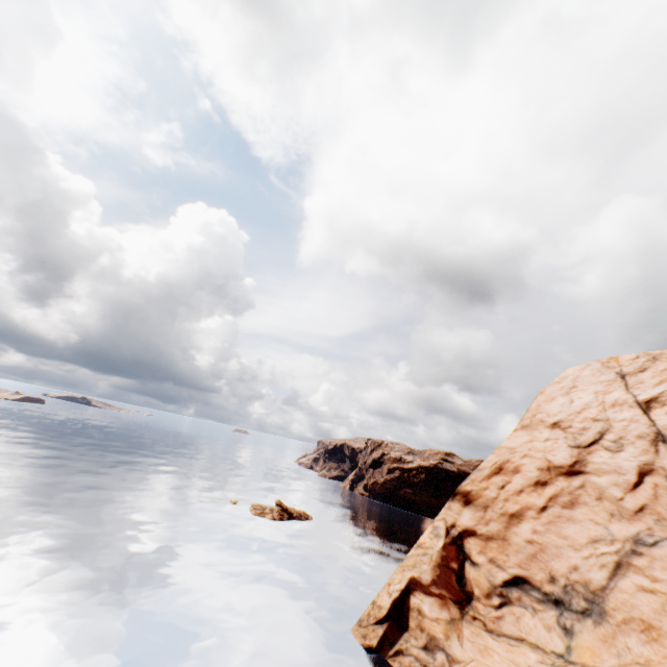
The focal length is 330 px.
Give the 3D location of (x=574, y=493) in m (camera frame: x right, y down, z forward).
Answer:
(20.37, 13.51, 28.16)

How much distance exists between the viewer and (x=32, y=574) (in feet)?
77.3

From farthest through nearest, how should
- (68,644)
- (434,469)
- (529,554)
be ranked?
(434,469), (529,554), (68,644)

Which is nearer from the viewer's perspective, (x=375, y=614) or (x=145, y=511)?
(x=375, y=614)

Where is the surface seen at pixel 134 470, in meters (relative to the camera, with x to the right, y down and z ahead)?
(-36.98, 25.53, 62.12)

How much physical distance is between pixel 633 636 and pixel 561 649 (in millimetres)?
4802

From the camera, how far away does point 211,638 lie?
21.0 meters

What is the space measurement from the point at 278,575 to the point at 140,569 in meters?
12.1

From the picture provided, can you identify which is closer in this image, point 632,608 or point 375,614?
point 632,608

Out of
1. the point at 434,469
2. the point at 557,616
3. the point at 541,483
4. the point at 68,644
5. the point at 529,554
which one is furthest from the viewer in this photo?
the point at 434,469

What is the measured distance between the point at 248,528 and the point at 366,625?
76.2ft

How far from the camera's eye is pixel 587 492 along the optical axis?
27578 mm

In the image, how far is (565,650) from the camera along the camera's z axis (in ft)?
72.6

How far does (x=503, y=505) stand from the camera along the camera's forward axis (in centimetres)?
3109

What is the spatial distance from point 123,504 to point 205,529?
11.7 meters

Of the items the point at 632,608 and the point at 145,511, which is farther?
the point at 145,511

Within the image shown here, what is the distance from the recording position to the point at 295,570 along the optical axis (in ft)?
110

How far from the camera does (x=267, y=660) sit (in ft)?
66.0

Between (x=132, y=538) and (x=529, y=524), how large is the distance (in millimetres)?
37135

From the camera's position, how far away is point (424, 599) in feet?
81.3

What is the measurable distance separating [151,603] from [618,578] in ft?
104

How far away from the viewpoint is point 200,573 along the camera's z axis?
94.4ft

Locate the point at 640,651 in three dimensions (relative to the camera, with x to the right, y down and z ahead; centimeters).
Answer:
(1769, 1835, 1922)
